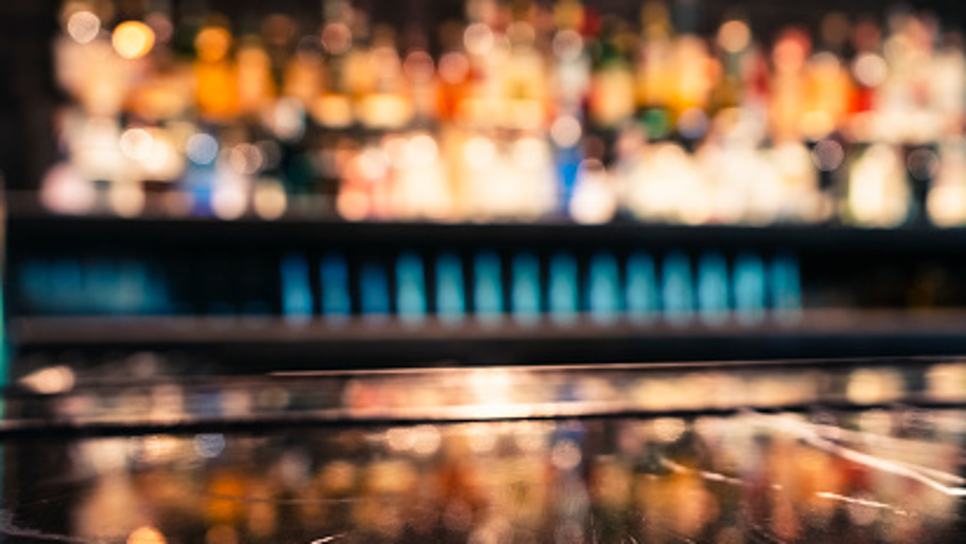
| real length of the liquor bottle at pixel (613, 80) | 0.28 m. |
